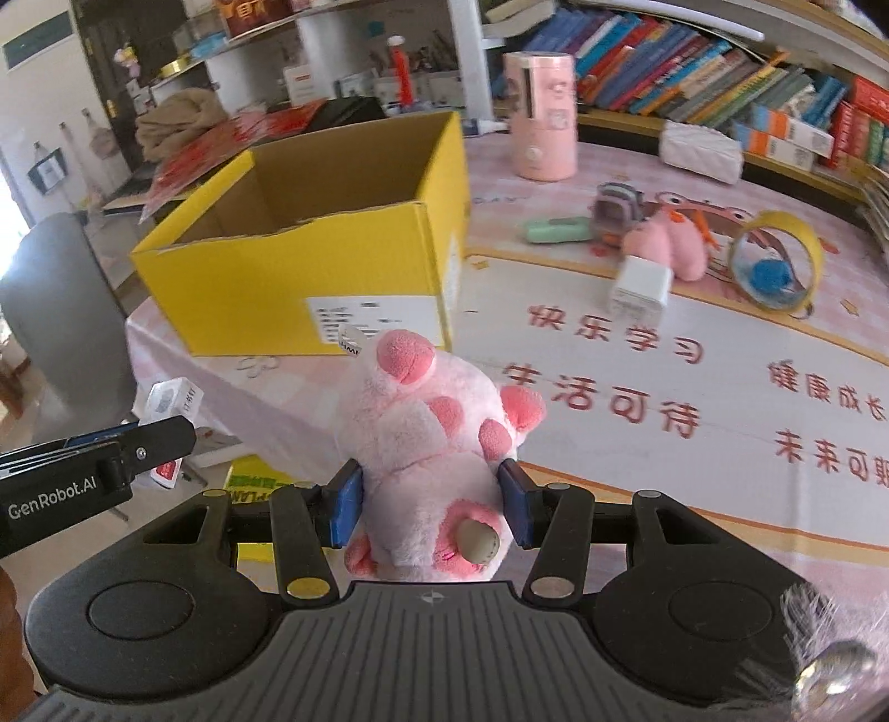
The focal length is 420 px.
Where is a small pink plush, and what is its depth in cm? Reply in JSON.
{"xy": [430, 430], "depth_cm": 12.4}
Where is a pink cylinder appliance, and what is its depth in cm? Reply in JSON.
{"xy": [538, 79], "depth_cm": 36.9}
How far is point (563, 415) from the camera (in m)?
0.24
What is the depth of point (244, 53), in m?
0.88
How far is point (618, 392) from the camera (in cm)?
24.9
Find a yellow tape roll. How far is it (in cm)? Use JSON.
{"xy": [770, 219], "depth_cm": 23.6}
